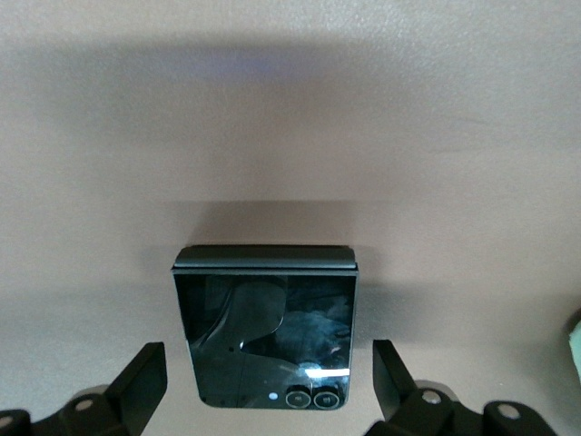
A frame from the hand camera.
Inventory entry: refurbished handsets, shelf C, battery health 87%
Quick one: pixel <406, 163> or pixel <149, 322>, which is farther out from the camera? Pixel <149, 322>.
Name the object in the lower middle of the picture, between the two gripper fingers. A folded black flip phone
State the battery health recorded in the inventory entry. 87%
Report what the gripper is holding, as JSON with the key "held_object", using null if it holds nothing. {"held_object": null}
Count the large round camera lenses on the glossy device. There are two large round camera lenses.
